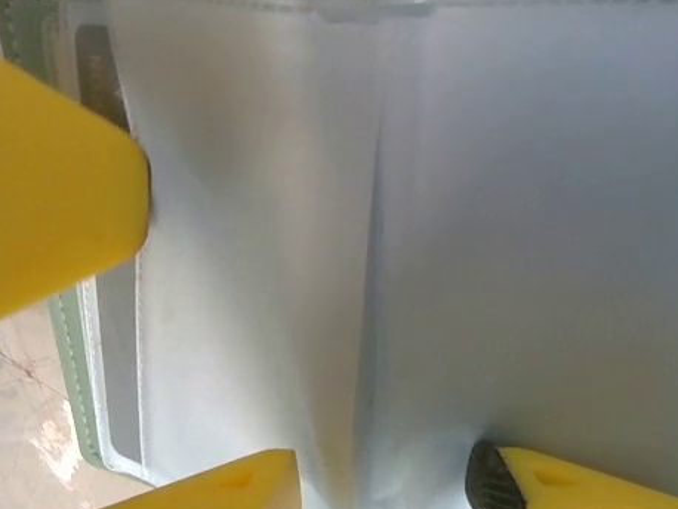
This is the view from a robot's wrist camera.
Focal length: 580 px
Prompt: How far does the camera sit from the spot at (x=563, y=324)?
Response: about 79 mm

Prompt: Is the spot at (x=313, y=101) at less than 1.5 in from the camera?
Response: no

